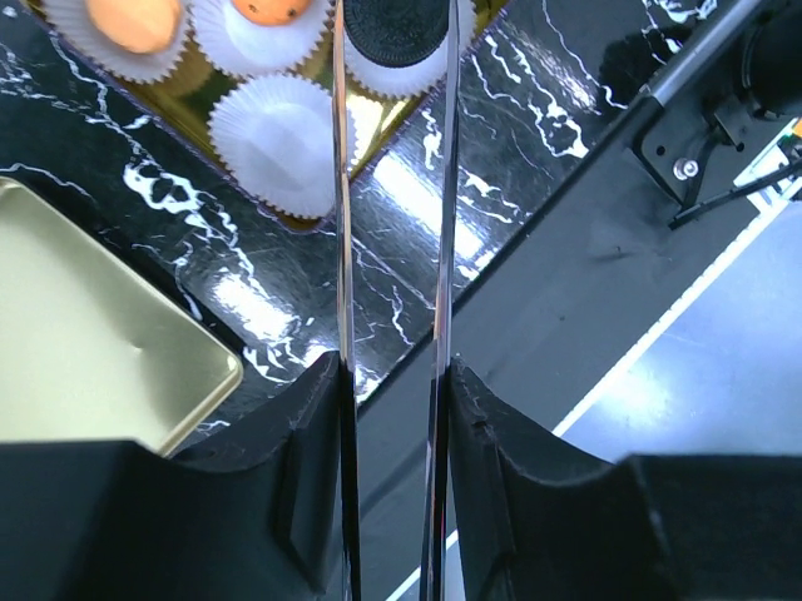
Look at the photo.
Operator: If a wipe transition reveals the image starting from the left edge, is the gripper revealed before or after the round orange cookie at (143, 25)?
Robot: after
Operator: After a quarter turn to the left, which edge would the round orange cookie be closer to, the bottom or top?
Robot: bottom
